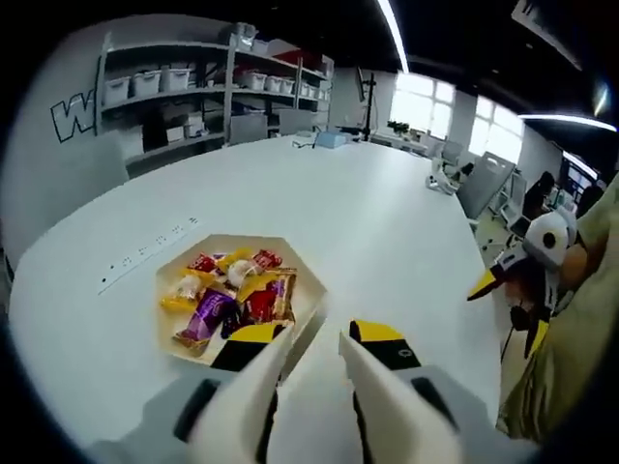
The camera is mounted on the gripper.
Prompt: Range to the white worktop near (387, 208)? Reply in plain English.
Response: It's 19.3 inches away.

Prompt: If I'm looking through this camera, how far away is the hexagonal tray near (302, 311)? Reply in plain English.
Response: Approximately 8.6 inches.

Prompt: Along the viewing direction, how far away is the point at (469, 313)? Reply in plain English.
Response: Close to 8.9 inches.

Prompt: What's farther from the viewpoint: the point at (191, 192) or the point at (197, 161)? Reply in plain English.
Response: I think the point at (197, 161).

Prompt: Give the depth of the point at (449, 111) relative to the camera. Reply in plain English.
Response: Its depth is about 141.9 inches.

